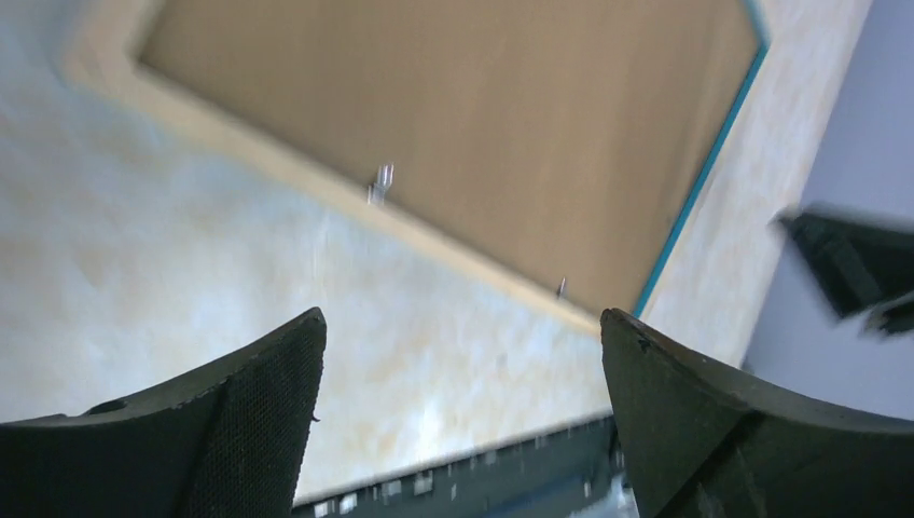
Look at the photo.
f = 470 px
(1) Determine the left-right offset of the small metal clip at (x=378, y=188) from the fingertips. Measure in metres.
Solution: left: 0.045 m
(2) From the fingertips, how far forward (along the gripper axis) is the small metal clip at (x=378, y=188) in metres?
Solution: about 0.106 m
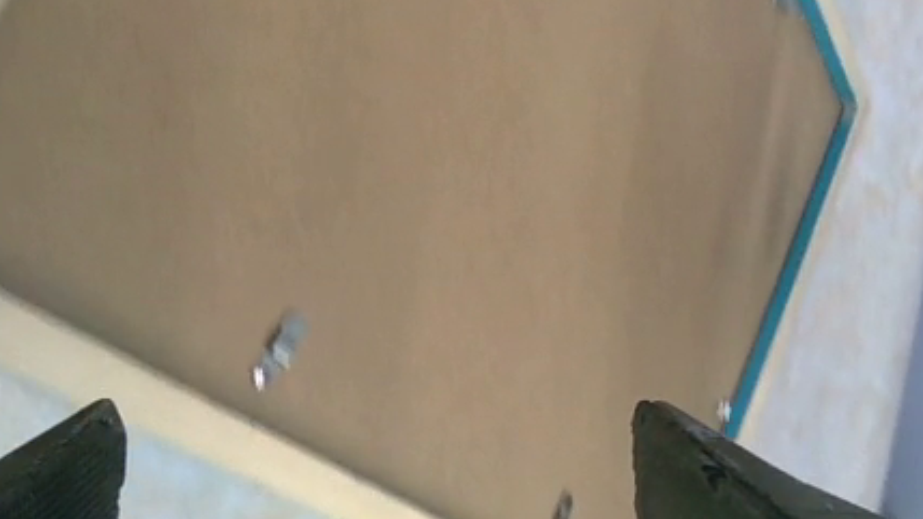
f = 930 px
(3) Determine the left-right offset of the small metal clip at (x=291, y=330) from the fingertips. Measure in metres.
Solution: left: 0.026 m
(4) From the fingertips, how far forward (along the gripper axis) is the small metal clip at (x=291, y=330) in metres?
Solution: about 0.092 m
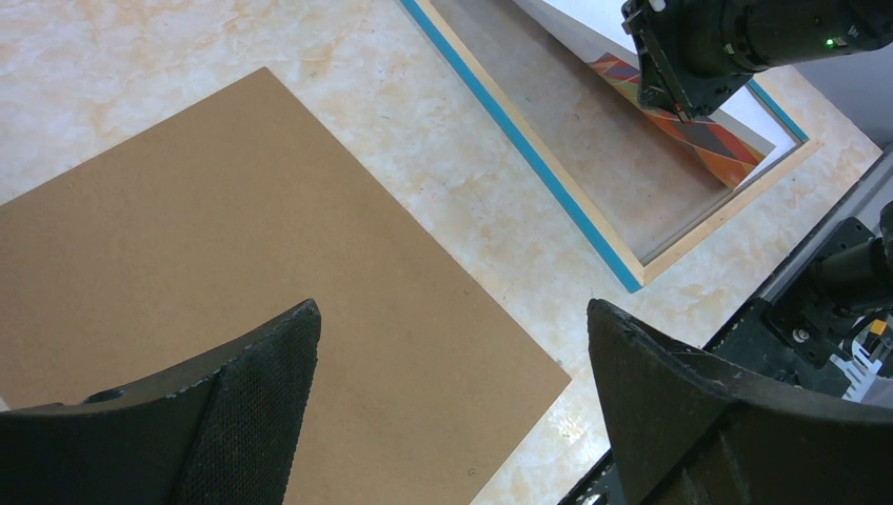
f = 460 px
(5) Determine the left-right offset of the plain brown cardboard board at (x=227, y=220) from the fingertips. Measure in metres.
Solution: left: 0.188 m
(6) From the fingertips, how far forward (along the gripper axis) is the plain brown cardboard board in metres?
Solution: about 0.181 m
